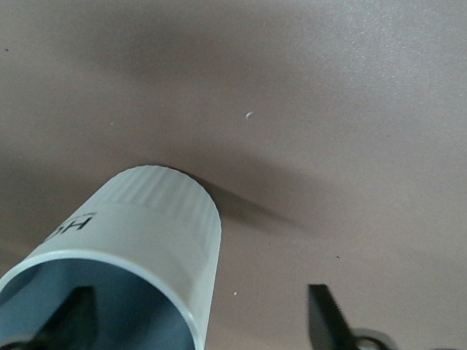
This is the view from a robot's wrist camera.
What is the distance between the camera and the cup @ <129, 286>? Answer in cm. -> approx. 21.2 centimeters
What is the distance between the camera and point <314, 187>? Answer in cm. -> approx. 21.7 centimeters
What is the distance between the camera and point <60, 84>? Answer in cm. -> approx. 20.8 centimeters
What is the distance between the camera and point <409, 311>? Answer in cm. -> approx. 24.0 centimeters
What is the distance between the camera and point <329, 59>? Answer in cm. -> approx. 19.1 centimeters
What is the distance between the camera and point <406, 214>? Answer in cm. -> approx. 21.8 centimeters
